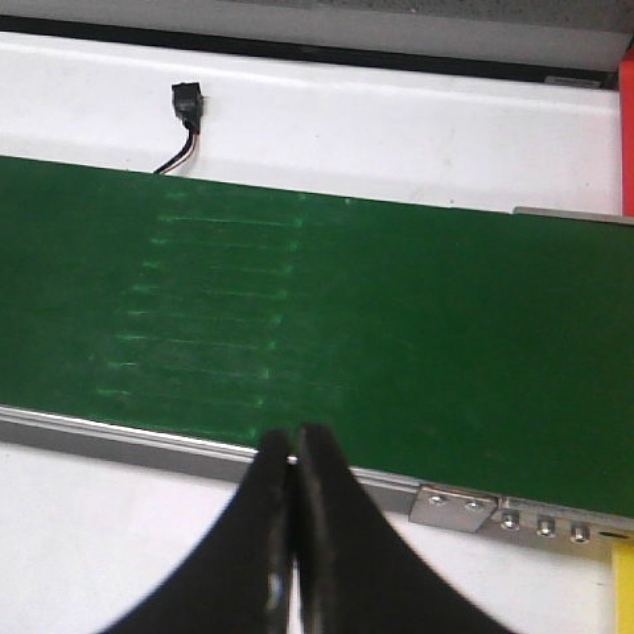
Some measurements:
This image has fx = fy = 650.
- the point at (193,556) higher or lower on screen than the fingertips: lower
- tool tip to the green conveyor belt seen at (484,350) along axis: 18cm
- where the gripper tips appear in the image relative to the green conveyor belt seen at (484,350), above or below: below
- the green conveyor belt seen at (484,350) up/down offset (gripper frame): 6cm down
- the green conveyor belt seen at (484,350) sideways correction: 9cm right
